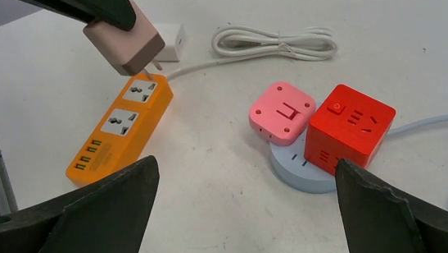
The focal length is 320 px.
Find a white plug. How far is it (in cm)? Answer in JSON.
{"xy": [172, 33], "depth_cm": 45.8}
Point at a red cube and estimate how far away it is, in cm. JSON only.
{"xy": [349, 127], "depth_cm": 27.4}
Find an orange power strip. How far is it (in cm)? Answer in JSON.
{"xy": [115, 144], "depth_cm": 35.0}
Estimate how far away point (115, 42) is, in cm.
22.7
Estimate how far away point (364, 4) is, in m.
0.523
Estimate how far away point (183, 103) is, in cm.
41.9
